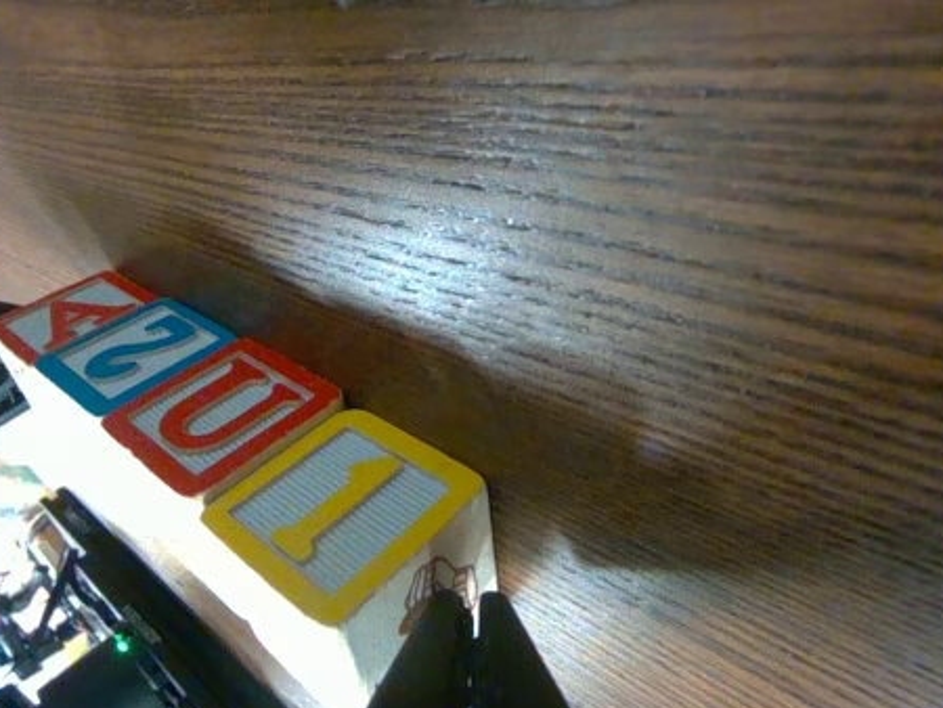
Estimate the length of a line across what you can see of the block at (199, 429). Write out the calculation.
Real size ≈ 2.9 cm
Edges: (146, 466), (295, 364)
Size in pixels = √((295 - 146)² + (466 - 364)²) = 181 px
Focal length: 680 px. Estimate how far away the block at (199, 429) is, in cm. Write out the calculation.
Depth = focal length · real size / size in pixels = 680 · 2.9 / 181 = 10.9 cm
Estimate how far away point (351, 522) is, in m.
0.089
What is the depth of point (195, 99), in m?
0.098
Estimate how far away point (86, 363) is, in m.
0.122
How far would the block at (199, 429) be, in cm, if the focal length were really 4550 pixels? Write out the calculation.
Depth = focal length · real size / size in pixels = 4550 · 2.9 / 181 = 72.9 cm
